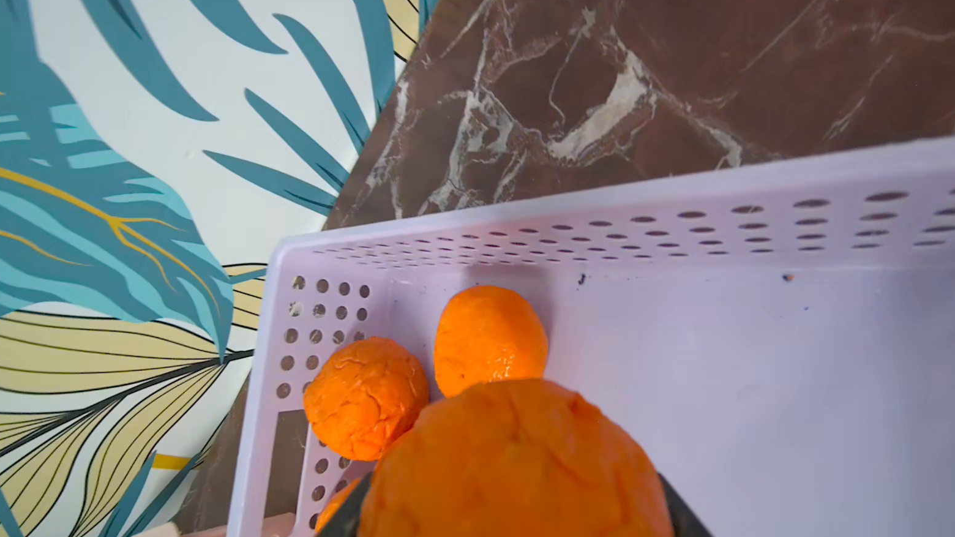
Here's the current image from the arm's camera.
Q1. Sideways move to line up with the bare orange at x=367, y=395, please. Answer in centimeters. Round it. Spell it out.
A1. left by eight centimetres

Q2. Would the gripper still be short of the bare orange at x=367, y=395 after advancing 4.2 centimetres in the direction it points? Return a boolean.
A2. true

